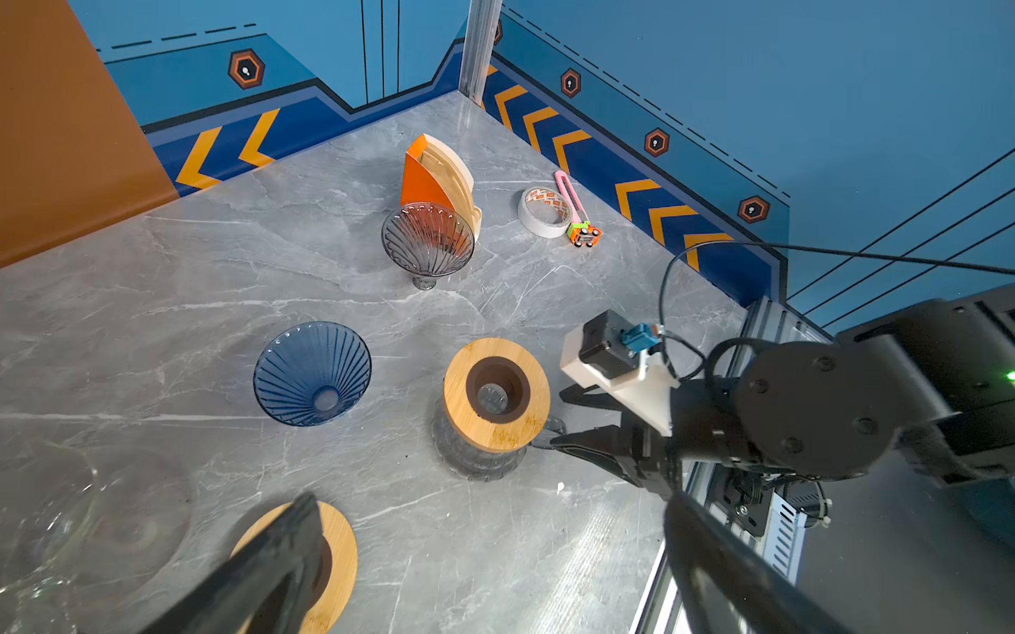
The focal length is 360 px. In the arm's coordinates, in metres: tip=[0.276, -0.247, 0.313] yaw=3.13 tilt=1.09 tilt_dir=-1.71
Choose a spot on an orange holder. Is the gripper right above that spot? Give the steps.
Orange holder: pixel (421, 180)
Where the gripper would land: (415, 558)
Gap right in the image ≈ -0.043 m
Gap up in the image ≈ 0.378 m
Image right, in the arm's axes = (cos(yaw), sin(yaw)) = (cos(3.13), sin(3.13)) = (-1.000, 0.012)
Image up, in the arm's axes = (-sin(yaw), cos(yaw)) = (-0.012, -1.000)
Move = gap right * image right + gap up * image up = -0.043 * (-1.000, 0.012) + 0.378 * (-0.012, -1.000) = (0.038, -0.379) m
Goal = tip + move = (0.276, -0.247) + (0.038, -0.379) = (0.314, -0.626) m
Length of the move = sqrt(0.038^2 + (-0.379)^2) = 0.381 m
Lined up (within 0.02 m)? 0.381 >= 0.02, so no
